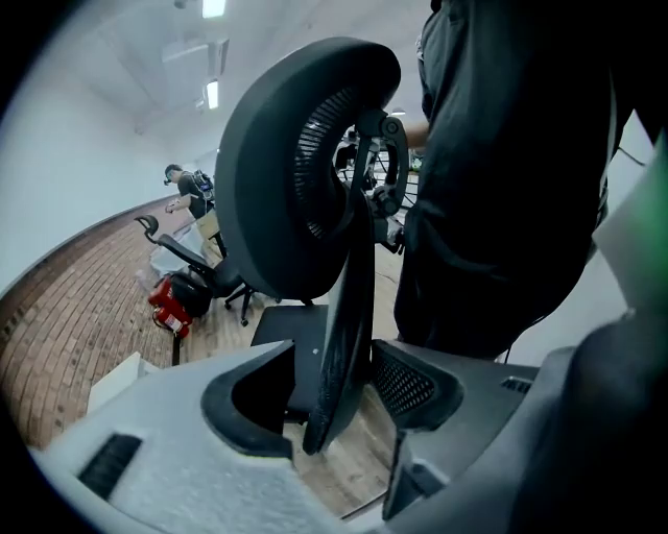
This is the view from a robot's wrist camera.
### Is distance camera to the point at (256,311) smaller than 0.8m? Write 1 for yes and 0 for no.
0

